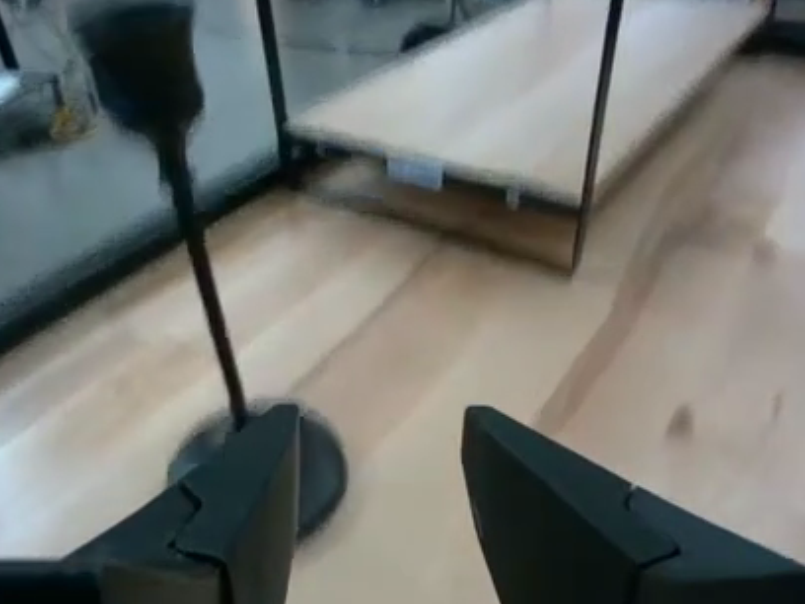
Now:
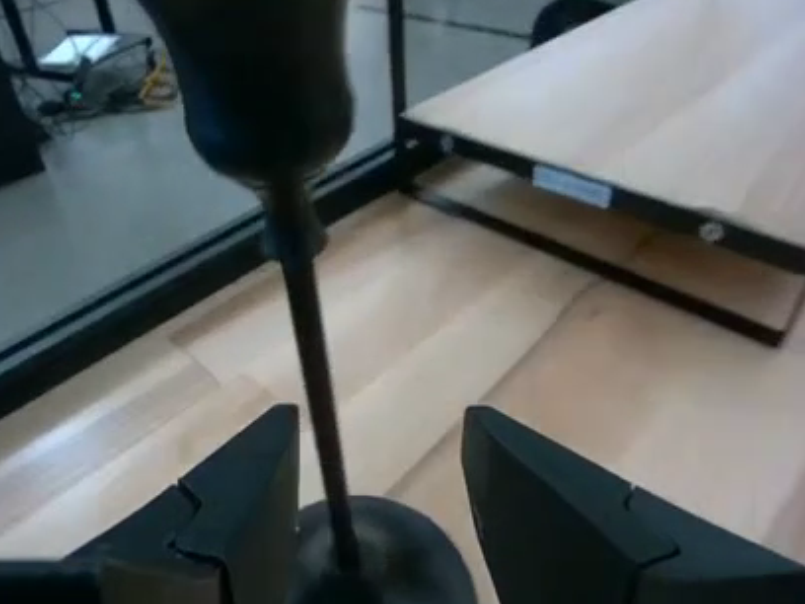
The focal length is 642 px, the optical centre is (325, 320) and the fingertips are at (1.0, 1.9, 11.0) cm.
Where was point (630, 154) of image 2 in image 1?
[460, 141]
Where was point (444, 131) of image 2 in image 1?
[317, 135]
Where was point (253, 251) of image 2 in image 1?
[165, 241]
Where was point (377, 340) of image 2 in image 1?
[268, 302]
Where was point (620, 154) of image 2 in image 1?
[452, 141]
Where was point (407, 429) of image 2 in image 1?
[293, 361]
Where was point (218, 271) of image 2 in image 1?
[139, 257]
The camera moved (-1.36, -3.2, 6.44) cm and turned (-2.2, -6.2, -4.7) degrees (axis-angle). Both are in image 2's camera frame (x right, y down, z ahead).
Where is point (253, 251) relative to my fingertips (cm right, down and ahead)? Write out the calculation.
In image 1: (165, 241)
Lens distortion: small
With the camera's turn undone = (165, 241) rotated by (2.2, 6.2, 4.7) degrees = (244, 208)
Parallax in y = 208 - 251 = -43 px
Pixels from centre = 208 - 320 = -112 px
Depth = (focal length * move down - pixels from centre * move ahead) / parallax = (642 * (-3.2) - (-112) * 6.44) / (-43) = (-2054.4 - (-721.28)) / (-43) = -1333.12 / (-43) = 31.0 cm
Right of the camera = (x - centre x) * depth / focal length = (253 - 325) * 31.0 / 642 = -3.5 cm
Down from the camera = (y - centre y) * depth / focal length = (251 - 320) * 31.0 / 642 = -3.3 cm
Offset = (right, down, depth) - fingertips = (-3.5, -3.3, 31.0) - (1.0, 1.9, 11.0) = (-4.5, -5.2, 20.0) cm
Is that point where the fingertips would close? no
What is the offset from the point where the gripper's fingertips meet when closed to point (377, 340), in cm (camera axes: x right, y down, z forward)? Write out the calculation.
In image 1: (268, 302)
Lens distortion: small
With the camera's turn undone = (268, 302) rotated by (2.2, 6.2, 4.7) degrees = (340, 276)
Parallax in y = 276 - 340 = -64 px
Pixels from centre = 276 - 320 = -44 px
Depth = (focal length * move down - pixels from centre * move ahead) / parallax = (642 * (-3.2) - (-44) * 6.44) / (-64) = (-2054.4 - (-283.36)) / (-64) = -1771.04 / (-64) = 27.7 cm
Right of the camera = (x - centre x) * depth / focal length = (377 - 325) * 27.7 / 642 = 2.2 cm
Down from the camera = (y - centre y) * depth / focal length = (340 - 320) * 27.7 / 642 = 0.9 cm
Offset = (right, down, depth) - fingertips = (2.2, 0.9, 27.7) - (1.0, 1.9, 11.0) = (1.2, -1.0, 16.7) cm
Is that point where the fingertips would close? no
